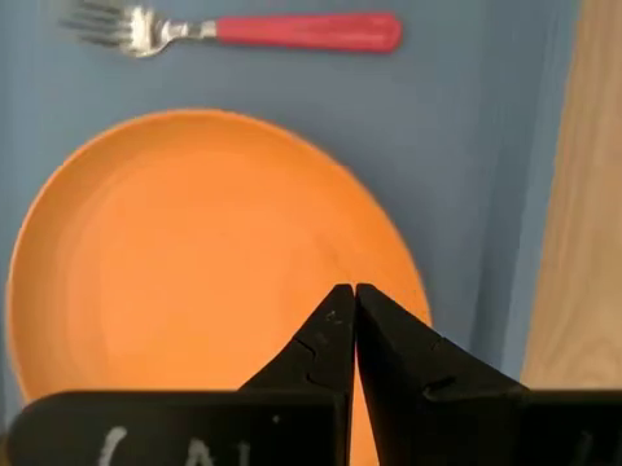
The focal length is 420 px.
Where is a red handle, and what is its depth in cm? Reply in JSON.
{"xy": [359, 31], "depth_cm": 21.0}
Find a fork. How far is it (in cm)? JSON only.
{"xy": [126, 27], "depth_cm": 24.4}
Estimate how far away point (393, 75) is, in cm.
21.6
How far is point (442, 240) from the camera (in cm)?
21.9
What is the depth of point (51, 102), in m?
0.26
